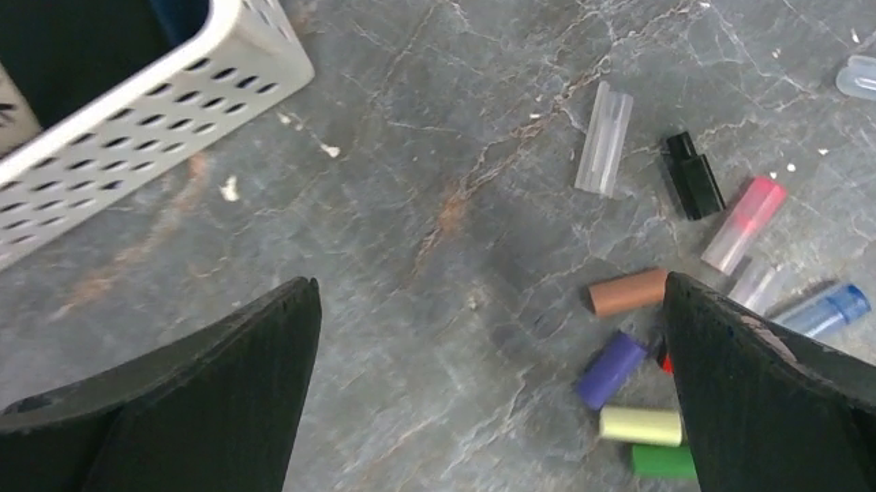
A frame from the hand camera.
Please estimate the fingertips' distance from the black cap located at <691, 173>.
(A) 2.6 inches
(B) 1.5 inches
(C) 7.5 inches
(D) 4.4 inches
D
